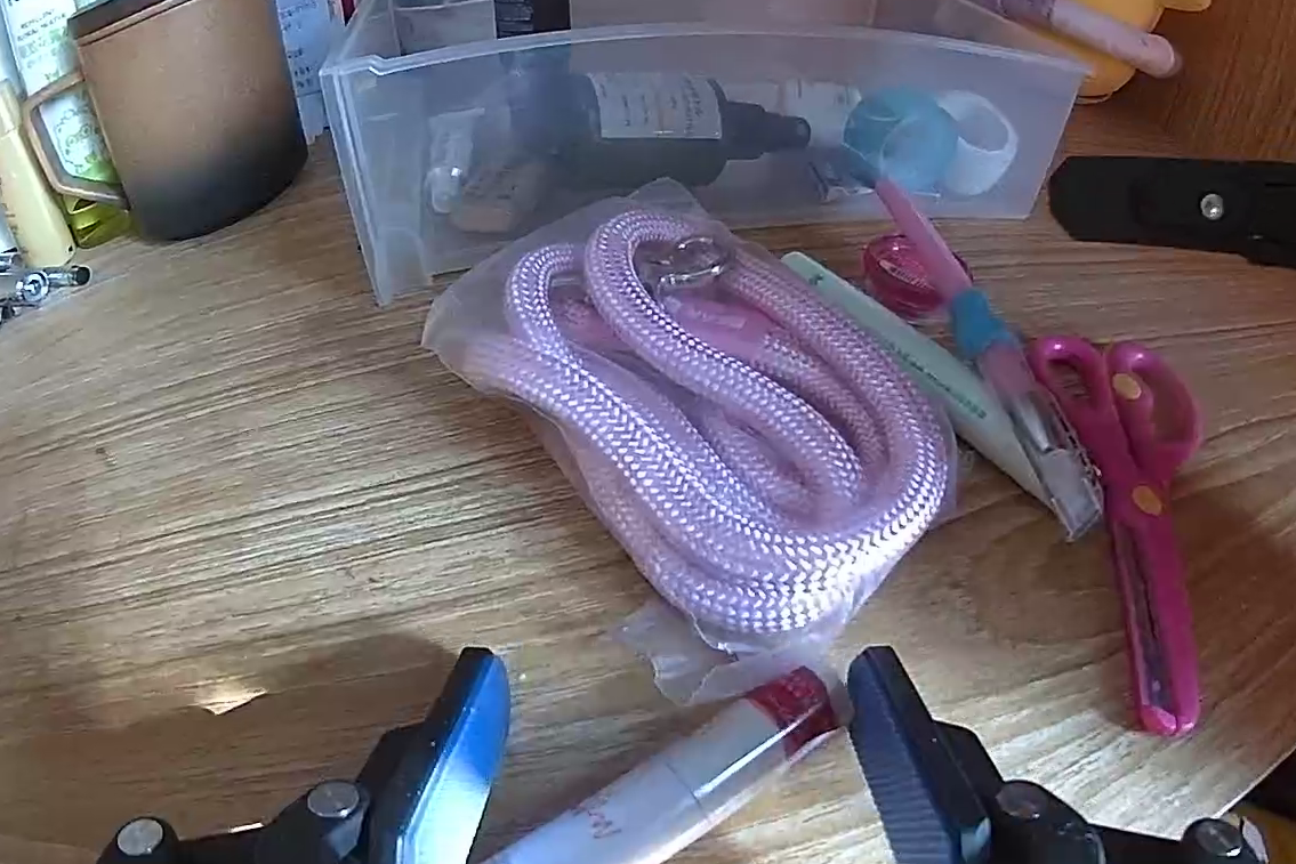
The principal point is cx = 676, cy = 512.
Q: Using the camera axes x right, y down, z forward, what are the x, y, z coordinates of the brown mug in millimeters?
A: -181, -155, 171
